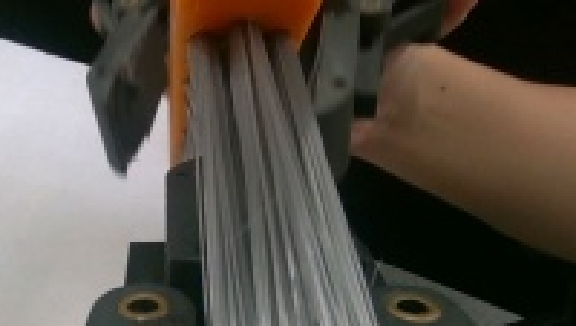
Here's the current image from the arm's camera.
Operator: What's the distance from my viewpoint to pixel (398, 307)? I need it in millimetres. Number only.
Robot: 80
Operator: Need depth of pixel (263, 30) from the camera. I need it in millimetres. Number only.
Robot: 105
Operator: Which of pixel (136, 44) and pixel (522, 1) is at the greater distance from the camera?
Robot: pixel (522, 1)
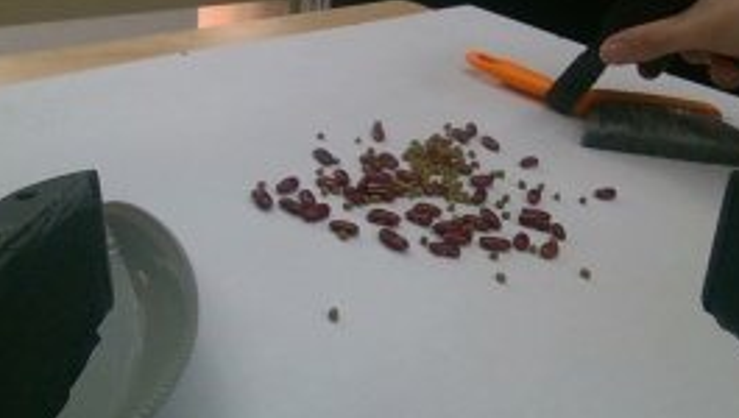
Operator: What's the distance from my viewpoint to pixel (157, 383)? I need it in millimetres. Number only.
Robot: 186
Operator: Need depth of pixel (322, 154) from the camera. I need it in millimetres. Number only.
Robot: 363
Operator: Which of pixel (567, 157) and pixel (483, 319) is at the greater distance from the camera?
Robot: pixel (567, 157)
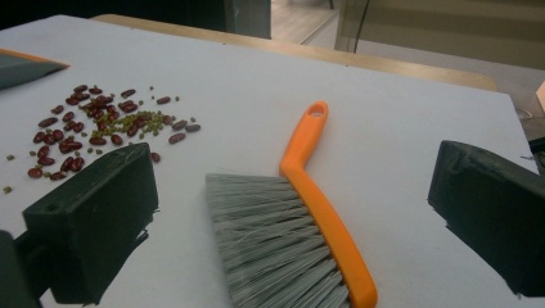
Operator: What's the distance from my viewpoint to pixel (27, 128)? I need it in millimetres. Number only.
Robot: 284
Operator: Need depth of pixel (68, 186) from the camera. I need it in millimetres. Number only.
Robot: 63
Operator: Which of pixel (287, 94) and pixel (93, 157) is at the greater distance from the camera?
Robot: pixel (287, 94)
